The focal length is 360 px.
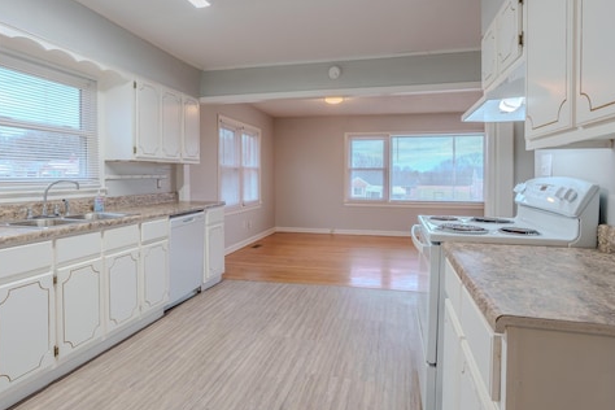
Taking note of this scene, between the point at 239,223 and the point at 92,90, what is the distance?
3231mm

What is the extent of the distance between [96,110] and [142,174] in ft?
2.48

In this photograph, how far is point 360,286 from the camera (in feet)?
13.2

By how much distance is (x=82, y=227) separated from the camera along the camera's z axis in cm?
222

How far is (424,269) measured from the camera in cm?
194

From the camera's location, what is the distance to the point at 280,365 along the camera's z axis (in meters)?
2.41

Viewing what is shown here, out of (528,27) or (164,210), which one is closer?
(528,27)

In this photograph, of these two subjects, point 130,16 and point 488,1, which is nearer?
point 488,1

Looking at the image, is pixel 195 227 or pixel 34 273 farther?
pixel 195 227

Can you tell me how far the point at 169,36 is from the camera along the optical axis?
10.7 feet

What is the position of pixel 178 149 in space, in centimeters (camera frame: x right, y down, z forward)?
(-140, -60, 377)

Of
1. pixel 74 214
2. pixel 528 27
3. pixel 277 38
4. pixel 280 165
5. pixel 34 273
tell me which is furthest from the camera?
pixel 280 165

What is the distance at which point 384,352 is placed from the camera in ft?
8.52

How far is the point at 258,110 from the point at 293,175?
164 cm

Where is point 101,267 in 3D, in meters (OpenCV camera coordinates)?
(-1.39, 0.42, 2.41)

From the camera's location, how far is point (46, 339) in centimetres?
202

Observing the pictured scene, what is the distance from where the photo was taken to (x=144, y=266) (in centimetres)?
281

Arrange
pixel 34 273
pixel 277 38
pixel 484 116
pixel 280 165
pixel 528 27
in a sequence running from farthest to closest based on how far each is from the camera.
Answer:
1. pixel 280 165
2. pixel 277 38
3. pixel 484 116
4. pixel 34 273
5. pixel 528 27

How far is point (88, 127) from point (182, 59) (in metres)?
1.36

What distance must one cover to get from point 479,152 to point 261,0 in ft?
18.1

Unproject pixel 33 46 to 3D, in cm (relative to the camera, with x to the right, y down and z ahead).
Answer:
(-186, -108, 229)

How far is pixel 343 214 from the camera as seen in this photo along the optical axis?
7373mm

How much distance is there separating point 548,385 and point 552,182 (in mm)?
1343
